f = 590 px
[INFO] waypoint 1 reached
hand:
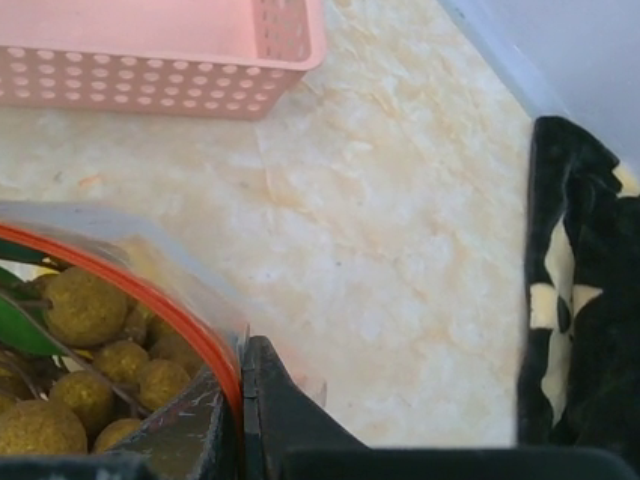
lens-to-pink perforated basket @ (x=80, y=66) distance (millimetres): 324
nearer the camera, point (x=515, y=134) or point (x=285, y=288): point (x=285, y=288)
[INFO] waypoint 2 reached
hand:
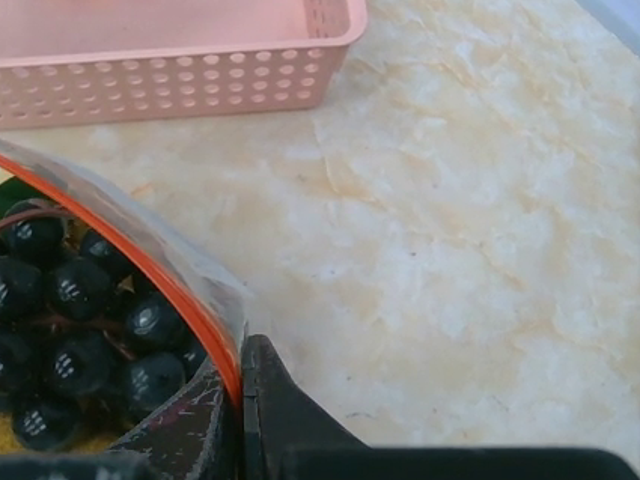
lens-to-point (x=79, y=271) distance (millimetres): 158
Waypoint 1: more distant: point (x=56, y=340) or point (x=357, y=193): point (x=357, y=193)
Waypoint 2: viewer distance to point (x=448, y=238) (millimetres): 395
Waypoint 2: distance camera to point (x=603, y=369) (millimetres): 383
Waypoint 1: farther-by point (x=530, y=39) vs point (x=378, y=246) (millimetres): 108
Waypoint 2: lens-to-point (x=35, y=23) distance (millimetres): 393
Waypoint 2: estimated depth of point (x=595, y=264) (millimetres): 406
